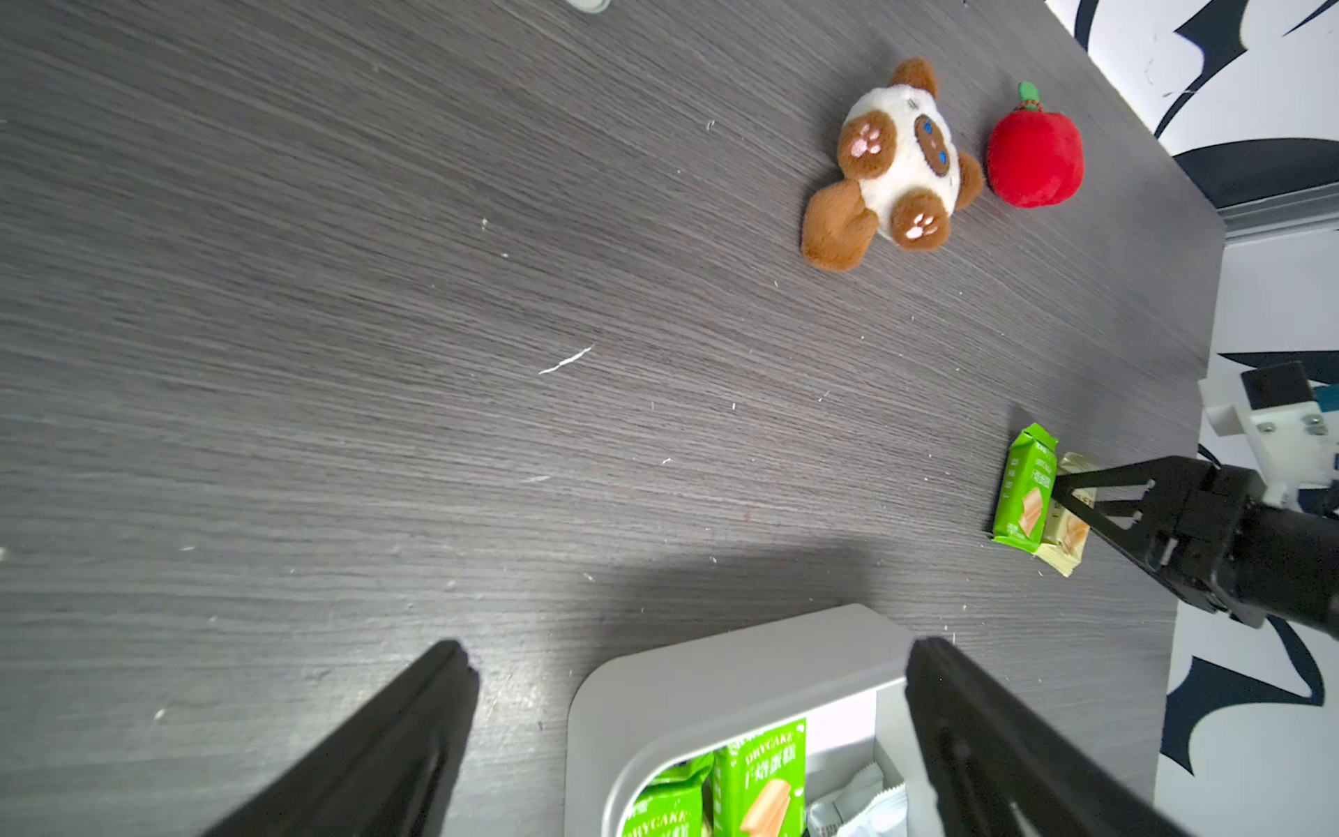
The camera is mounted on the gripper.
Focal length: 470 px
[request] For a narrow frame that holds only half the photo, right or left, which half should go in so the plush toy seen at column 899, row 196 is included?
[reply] right
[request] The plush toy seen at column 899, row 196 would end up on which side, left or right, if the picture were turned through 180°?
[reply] left
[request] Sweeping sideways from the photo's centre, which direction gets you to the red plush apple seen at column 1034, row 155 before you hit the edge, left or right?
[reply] right
